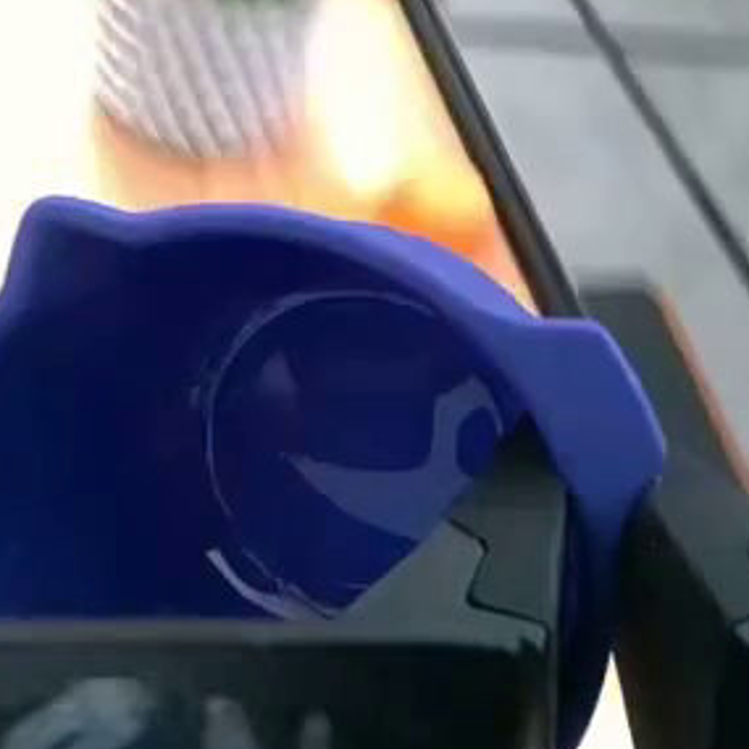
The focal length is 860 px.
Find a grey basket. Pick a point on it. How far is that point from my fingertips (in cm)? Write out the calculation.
Where the fingertips would meet: pixel (580, 440), depth ~ 10.9 cm
Grey basket: pixel (198, 43), depth ~ 45.8 cm
Forward = object depth - fingertip depth = 45.8 - 10.9 = 34.9 cm
Right of the fingertips ~ -17.1 cm
Down from the fingertips ~ -15.4 cm
Straight-line distance = sqrt(forward**2 + right**2 + down**2) = sqrt(34.9**2 + (-17.1)**2 + (-15.4)**2) = 41.8 cm
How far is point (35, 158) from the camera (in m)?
0.476
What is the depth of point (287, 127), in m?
0.565
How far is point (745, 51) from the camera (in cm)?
266.9
